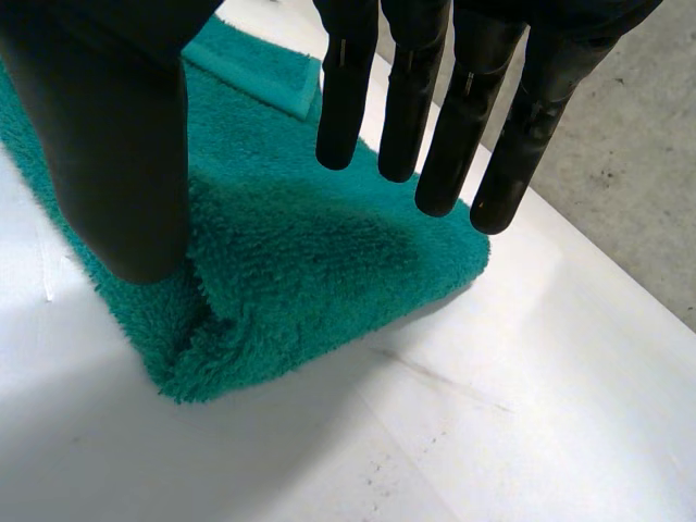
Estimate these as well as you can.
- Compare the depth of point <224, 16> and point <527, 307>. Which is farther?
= point <224, 16>
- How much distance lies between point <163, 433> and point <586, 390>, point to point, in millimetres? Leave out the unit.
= 246
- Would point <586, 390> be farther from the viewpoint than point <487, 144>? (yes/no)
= No
